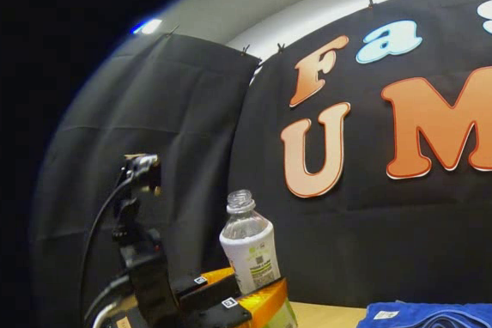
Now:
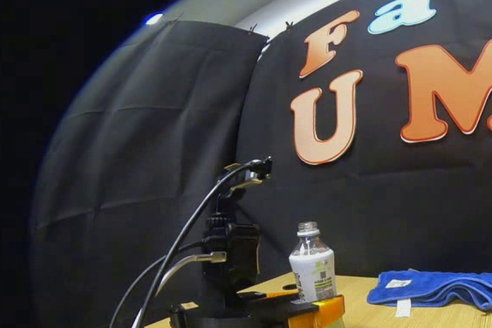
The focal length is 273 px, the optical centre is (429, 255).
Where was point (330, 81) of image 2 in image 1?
[319, 112]
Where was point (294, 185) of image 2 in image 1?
[284, 219]
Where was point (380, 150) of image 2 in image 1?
[367, 185]
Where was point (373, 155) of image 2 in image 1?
[361, 190]
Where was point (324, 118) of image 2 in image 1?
[314, 150]
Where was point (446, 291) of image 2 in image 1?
[431, 322]
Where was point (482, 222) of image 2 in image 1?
[465, 255]
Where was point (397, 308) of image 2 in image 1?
out of view
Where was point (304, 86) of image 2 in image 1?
[294, 116]
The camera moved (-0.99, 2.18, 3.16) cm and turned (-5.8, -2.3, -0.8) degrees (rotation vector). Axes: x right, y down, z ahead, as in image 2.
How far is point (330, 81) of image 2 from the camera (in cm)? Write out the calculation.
In image 1: (319, 112)
Lens distortion: too large to triangulate
Depth ≈ 65.5 cm
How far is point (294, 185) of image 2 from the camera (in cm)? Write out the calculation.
In image 1: (284, 219)
Lens distortion: too large to triangulate
Depth ≈ 78.3 cm
